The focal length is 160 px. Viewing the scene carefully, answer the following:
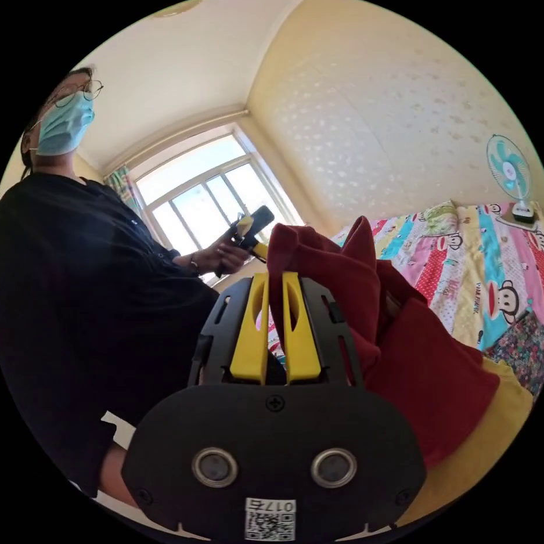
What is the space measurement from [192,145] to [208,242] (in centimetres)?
161.0

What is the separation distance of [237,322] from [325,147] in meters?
2.053

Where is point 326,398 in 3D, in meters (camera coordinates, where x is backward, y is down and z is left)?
(-0.043, 0.042, -0.018)

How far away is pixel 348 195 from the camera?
161.3cm

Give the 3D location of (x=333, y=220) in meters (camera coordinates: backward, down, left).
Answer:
(-2.063, -0.711, -0.839)

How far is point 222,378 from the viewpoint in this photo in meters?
0.055

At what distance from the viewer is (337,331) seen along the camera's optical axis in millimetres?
72

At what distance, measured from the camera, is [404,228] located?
0.951 meters

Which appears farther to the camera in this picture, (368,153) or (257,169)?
(257,169)

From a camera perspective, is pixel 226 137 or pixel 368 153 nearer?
pixel 368 153

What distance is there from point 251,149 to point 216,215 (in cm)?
120.1

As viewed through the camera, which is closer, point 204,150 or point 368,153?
point 368,153

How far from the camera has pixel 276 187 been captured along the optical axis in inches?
88.69

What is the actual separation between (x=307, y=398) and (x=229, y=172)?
2.724 metres

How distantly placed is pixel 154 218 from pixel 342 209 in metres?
2.440

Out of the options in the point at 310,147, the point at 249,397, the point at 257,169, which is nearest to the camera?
the point at 249,397

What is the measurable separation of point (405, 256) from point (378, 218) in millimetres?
923

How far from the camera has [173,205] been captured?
1.902 m

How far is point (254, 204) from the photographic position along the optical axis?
2.288 m

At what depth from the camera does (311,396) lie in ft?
0.143

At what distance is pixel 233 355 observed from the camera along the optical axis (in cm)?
6.4

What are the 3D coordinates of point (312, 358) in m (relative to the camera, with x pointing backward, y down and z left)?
(-0.062, 0.037, -0.017)

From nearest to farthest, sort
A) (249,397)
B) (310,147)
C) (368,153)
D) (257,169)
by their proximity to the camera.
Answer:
1. (249,397)
2. (368,153)
3. (310,147)
4. (257,169)
